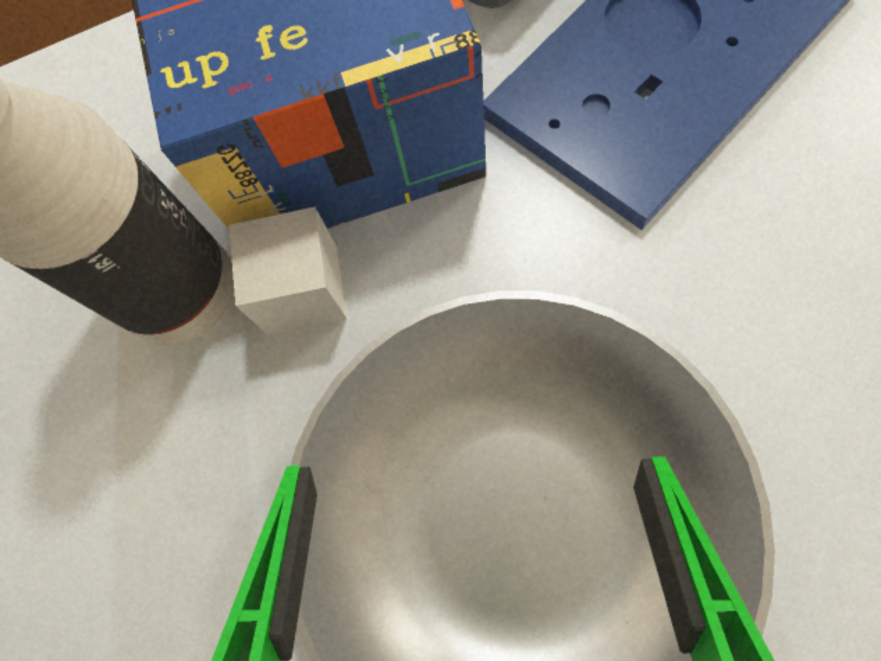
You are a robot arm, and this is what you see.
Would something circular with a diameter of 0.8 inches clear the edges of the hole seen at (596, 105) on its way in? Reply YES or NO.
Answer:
NO
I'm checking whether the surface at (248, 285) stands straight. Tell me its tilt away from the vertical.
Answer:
about 90°
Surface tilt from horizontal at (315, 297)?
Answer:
about 89°
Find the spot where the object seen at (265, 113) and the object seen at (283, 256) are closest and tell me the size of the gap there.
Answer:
about 0.2 inches
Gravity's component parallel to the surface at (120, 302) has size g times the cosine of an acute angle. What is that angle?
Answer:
about 0°
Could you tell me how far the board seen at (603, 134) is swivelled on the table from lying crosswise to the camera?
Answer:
about 47°
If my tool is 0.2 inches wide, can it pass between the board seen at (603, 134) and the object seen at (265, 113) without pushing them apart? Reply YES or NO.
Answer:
YES
